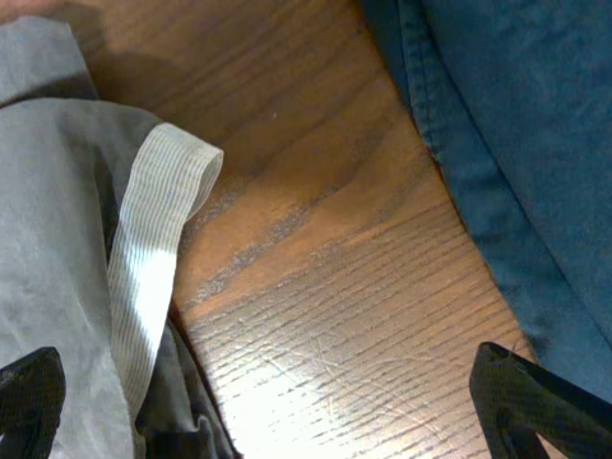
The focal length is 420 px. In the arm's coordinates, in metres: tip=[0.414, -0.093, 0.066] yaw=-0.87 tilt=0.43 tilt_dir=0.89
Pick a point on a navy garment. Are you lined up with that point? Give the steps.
Navy garment: pixel (536, 80)
Spot straight below the gripper: (281, 310)
Error right in the picture ≈ 0.095 m
Error up in the picture ≈ 0.090 m
Picture right, in the arm's axes = (cos(yaw), sin(yaw)) = (cos(-0.87), sin(-0.87)) = (0.645, -0.764)
Picture up, in the arm's axes = (-sin(yaw), cos(yaw)) = (0.764, 0.645)
Move = error right × picture right + error up × picture up = 0.095 × (0.645, -0.764) + 0.090 × (0.764, 0.645) = (0.130, -0.015) m
Goal = tip + move = (0.414, -0.093) + (0.130, -0.015) = (0.544, -0.108) m
Distance to move = √(0.130² + (-0.015)²) = 0.131 m
Lined up (within 0.02 m)? 0.131 ≥ 0.02, so no
